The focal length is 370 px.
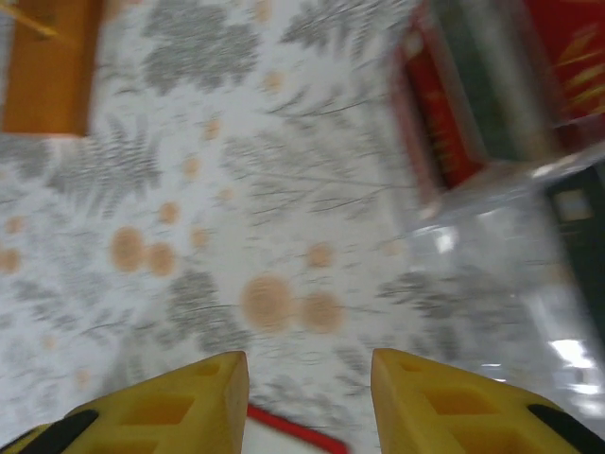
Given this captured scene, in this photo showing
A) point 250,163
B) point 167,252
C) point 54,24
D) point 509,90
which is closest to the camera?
point 509,90

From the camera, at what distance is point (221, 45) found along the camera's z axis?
0.963ft

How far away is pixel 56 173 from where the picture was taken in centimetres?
37.2

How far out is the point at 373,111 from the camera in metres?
0.24

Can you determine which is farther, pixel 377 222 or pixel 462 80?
pixel 377 222

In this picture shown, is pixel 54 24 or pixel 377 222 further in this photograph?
pixel 54 24

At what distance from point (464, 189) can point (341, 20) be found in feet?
0.51

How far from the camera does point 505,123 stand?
14.6 cm

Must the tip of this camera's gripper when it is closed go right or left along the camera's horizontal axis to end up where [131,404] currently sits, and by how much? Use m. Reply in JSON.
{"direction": "left", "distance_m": 0.033}

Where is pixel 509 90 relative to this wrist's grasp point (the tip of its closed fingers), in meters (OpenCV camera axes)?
(0.080, -0.090, 0.052)

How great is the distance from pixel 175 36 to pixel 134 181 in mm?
130

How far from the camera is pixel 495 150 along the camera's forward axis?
148mm

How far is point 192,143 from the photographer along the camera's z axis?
301mm

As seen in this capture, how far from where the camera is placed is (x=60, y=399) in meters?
0.35

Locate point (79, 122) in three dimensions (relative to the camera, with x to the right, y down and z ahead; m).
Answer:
(-0.215, -0.099, 0.348)

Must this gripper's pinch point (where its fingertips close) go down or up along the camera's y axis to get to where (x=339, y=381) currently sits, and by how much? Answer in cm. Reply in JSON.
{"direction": "down", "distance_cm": 6.6}

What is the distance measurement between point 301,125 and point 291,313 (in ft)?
0.43

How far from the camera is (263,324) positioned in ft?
0.87

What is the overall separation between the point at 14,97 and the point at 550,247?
0.49 metres

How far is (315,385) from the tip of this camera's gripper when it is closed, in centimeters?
17.0

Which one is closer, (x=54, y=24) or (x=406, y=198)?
(x=406, y=198)

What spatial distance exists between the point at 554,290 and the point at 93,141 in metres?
0.39

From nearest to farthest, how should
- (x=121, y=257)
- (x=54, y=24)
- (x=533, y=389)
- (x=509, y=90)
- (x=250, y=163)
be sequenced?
(x=509, y=90)
(x=533, y=389)
(x=250, y=163)
(x=121, y=257)
(x=54, y=24)

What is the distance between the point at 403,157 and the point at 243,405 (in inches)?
7.18

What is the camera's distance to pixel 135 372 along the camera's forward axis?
31.5 centimetres

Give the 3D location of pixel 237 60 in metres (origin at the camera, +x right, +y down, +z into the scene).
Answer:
(-0.053, -0.130, 0.286)

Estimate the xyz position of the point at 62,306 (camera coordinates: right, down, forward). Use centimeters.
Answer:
(-23.7, 7.9, 35.8)
